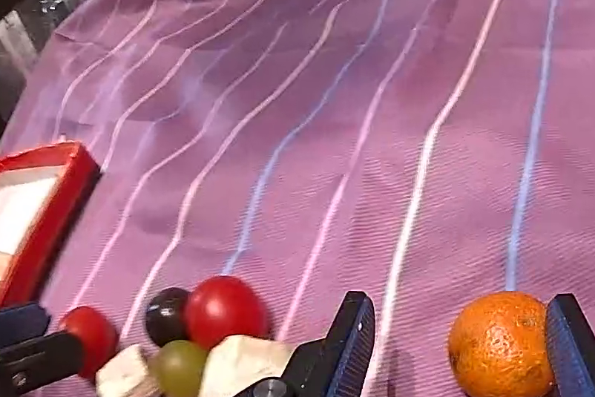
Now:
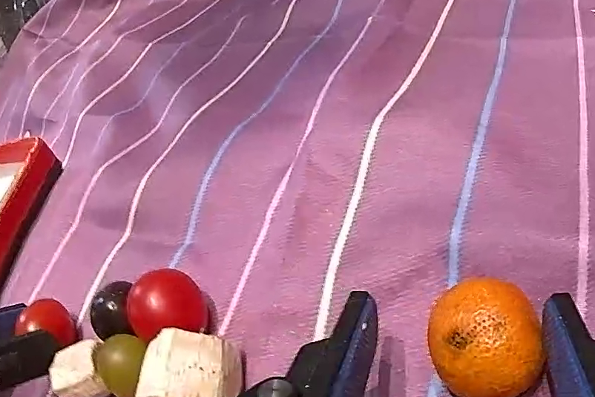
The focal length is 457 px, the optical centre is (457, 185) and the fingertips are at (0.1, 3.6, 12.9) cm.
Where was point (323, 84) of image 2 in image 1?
[372, 94]
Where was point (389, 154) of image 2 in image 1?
[444, 164]
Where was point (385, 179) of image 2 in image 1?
[442, 188]
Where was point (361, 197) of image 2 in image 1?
[420, 207]
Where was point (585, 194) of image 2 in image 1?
out of view
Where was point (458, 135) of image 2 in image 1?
[509, 146]
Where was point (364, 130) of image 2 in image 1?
[417, 140]
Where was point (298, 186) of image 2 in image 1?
[356, 195]
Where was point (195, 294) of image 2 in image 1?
[252, 300]
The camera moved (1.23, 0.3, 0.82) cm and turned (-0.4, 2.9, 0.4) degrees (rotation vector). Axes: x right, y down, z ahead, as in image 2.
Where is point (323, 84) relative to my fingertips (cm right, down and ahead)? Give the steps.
In image 1: (372, 94)
Lens distortion: too large to triangulate
Depth ≈ 22.4 cm
Right of the camera ≈ -6.9 cm
Down from the camera ≈ -5.2 cm
From the fingertips = (right, down, depth) − fingertips = (-6.9, -5.2, 22.4) − (0.1, 3.6, 12.9) = (-7.0, -8.8, 9.5) cm
Between the fingers? no
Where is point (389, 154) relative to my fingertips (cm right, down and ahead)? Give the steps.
In image 1: (444, 164)
Lens distortion: small
Corrected for the turn = (444, 164) rotated by (0.4, -2.9, -0.4) degrees = (421, 161)
Shift in x = 421 − 389 = 32 px
Pixels from centre = 421 − 457 = -36 px
Depth = (focal length × move right − pixels from centre × move ahead) / shift = (457 × 1.23 − (-36) × 0.82) / 32 = (562.11 − (-29.52)) / 32 = 591.63 / 32 = 18.5 cm
Right of the camera = (x − centre x) × depth / focal length = (389 − 457) × 18.5 / 457 = -2.8 cm
Down from the camera = (y − centre y) × depth / focal length = (154 − 185) × 18.5 / 457 = -1.3 cm
From the fingertips = (right, down, depth) − fingertips = (-2.8, -1.3, 18.5) − (0.1, 3.6, 12.9) = (-2.9, -4.9, 5.6) cm
Between the fingers? no
